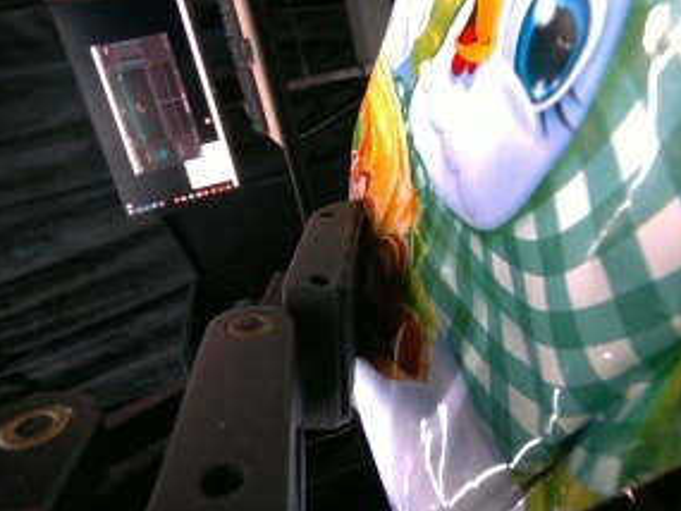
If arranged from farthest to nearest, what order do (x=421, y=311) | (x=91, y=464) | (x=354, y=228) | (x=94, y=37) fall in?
(x=94, y=37) > (x=354, y=228) > (x=421, y=311) > (x=91, y=464)

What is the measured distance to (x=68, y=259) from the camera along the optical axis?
2219 mm

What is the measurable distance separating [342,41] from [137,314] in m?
1.437

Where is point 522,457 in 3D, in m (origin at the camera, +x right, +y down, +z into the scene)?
(0.024, 0.026, 0.065)

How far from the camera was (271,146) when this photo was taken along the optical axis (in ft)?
6.237

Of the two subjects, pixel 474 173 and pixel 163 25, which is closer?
pixel 474 173

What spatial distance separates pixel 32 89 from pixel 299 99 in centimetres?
98.8

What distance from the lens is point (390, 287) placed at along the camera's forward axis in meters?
0.096

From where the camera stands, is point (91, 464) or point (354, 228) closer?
point (91, 464)

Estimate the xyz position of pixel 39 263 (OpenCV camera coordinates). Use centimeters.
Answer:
(-118.1, 3.2, 221.3)

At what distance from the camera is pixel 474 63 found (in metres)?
0.071

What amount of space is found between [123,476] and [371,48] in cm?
172.9

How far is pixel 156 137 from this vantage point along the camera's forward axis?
1685mm

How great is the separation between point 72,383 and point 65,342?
0.650 feet

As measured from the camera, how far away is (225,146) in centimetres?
171.7

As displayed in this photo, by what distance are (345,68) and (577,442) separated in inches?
67.68

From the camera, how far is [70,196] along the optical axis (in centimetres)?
214.1

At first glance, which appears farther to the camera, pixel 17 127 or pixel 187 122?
pixel 17 127

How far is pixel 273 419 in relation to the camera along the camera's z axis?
63mm

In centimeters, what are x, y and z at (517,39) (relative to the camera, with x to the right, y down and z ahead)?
(2.2, -2.7, 6.1)

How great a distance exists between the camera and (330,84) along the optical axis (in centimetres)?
171.4

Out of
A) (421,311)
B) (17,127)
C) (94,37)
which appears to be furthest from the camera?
(17,127)
